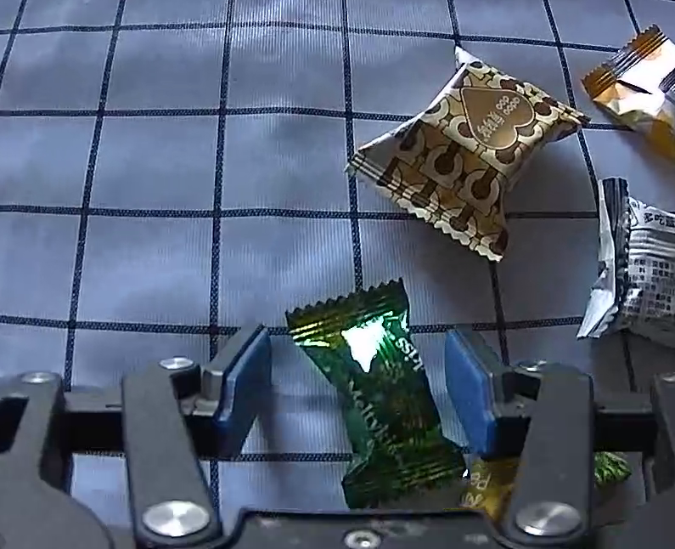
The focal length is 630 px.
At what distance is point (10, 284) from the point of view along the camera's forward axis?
17.0 cm

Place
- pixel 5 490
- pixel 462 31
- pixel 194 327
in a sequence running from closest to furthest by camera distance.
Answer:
pixel 5 490, pixel 194 327, pixel 462 31

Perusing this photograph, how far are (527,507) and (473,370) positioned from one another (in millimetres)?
48

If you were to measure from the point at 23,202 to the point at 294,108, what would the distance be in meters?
0.092

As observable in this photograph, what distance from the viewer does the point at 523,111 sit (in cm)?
18.6

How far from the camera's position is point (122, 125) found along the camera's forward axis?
0.191 meters

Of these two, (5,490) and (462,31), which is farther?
(462,31)

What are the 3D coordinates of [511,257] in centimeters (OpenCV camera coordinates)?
(5.3, -0.5, 18.8)

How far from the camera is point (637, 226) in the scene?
0.564 ft

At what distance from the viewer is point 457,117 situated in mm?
182

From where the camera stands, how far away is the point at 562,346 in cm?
18.0

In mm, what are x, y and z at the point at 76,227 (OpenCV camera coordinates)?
(-78, -12, 179)

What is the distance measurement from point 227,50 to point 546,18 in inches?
4.82

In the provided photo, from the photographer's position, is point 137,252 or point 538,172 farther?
point 538,172

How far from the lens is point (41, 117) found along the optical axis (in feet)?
0.621

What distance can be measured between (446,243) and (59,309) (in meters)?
0.115

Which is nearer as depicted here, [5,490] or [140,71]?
[5,490]

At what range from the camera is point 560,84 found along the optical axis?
0.697ft

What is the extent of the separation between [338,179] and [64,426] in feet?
0.405

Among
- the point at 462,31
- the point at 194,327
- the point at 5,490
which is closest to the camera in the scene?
the point at 5,490

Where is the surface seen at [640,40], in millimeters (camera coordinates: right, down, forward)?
(121, -90, 220)

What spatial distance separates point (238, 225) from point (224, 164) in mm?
21

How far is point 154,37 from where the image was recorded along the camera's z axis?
203 millimetres
